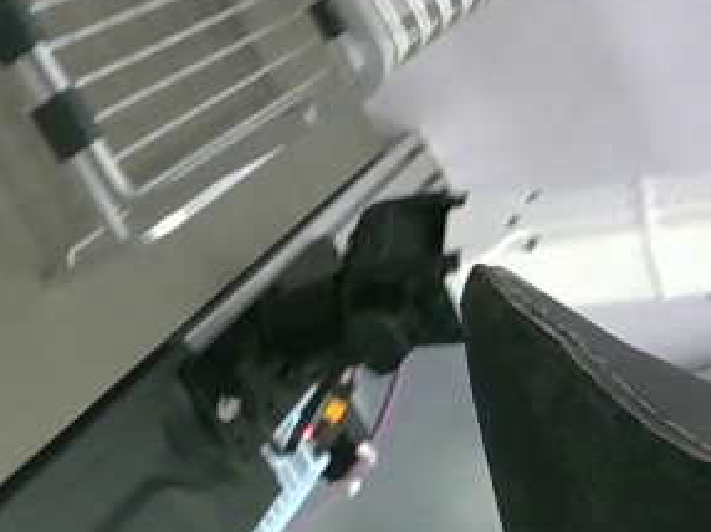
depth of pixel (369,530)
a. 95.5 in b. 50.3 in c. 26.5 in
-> c.
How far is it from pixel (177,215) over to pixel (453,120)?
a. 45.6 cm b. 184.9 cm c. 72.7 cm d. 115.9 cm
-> a.
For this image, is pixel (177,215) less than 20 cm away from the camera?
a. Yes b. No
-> b.
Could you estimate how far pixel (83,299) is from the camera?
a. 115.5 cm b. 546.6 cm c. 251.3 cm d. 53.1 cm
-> d.
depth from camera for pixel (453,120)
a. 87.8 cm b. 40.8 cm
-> a.
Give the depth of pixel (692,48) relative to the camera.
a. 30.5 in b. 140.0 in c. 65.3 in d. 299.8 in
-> a.
